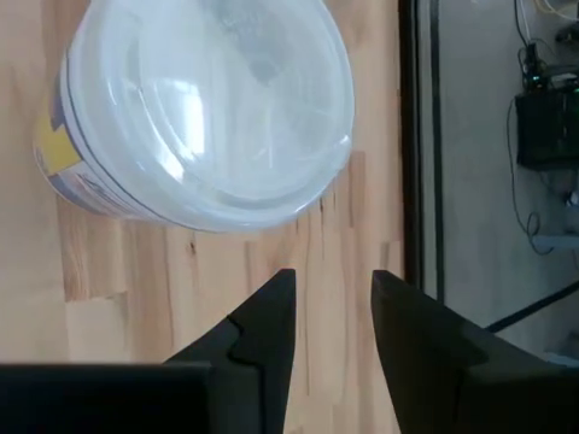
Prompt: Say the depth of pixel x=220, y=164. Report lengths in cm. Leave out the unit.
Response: 13.3

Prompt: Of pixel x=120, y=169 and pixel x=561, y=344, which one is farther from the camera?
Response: pixel x=561, y=344

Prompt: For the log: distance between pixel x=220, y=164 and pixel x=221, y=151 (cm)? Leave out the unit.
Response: 0.5

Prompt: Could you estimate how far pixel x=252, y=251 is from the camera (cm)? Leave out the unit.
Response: 38.9

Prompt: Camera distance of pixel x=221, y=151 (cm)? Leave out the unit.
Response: 13.3

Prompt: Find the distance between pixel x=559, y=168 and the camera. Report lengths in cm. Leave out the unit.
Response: 252.8

